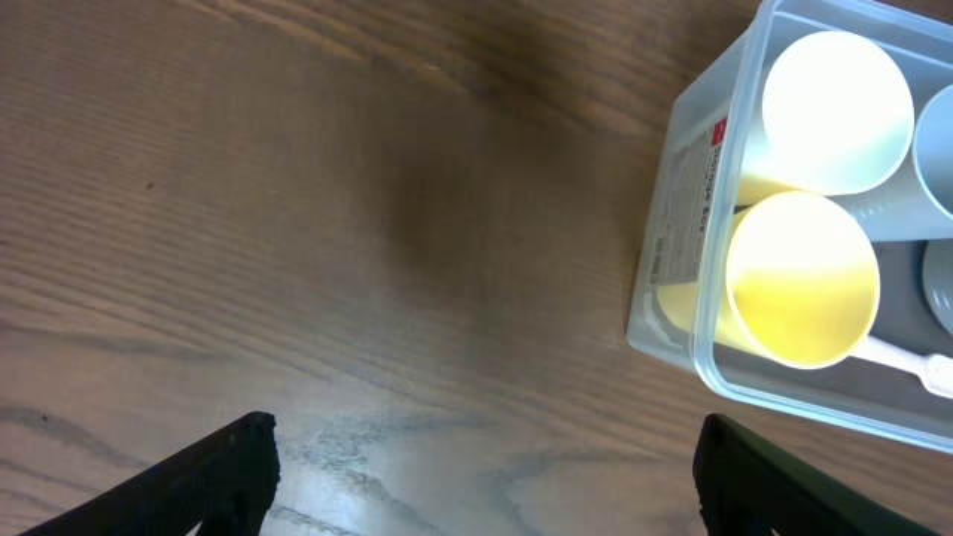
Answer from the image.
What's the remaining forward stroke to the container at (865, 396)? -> The container at (865, 396) is 17.0 cm ahead.
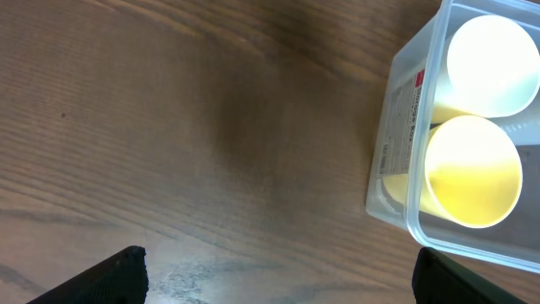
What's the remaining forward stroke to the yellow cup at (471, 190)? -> The yellow cup at (471, 190) is 13.6 cm ahead.
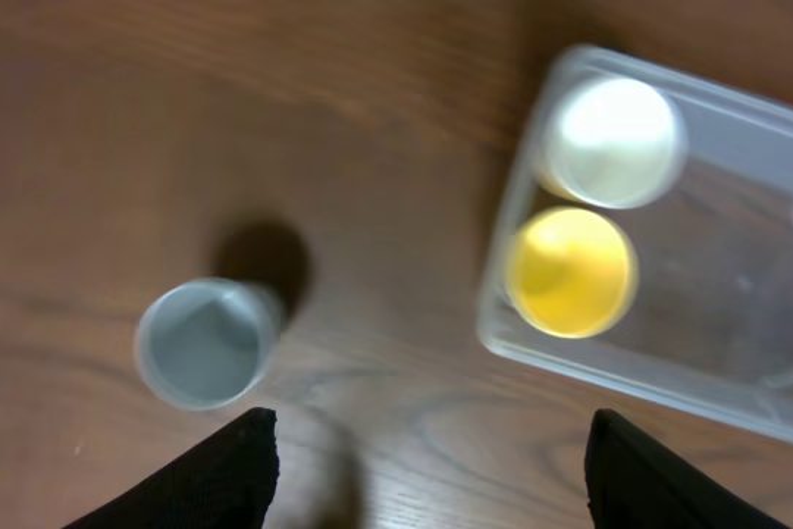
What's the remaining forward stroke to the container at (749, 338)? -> The container at (749, 338) is 25.0 cm ahead.
